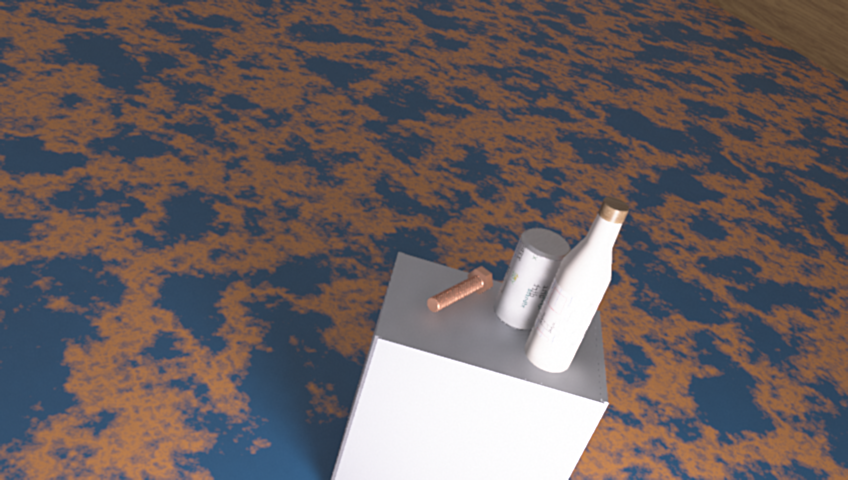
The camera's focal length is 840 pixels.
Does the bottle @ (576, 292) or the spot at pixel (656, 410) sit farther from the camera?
spot at pixel (656, 410)

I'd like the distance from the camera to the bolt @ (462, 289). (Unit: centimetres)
109

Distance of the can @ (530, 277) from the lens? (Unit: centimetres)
104

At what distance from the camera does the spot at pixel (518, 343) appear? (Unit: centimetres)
107

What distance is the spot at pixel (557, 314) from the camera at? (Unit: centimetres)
100

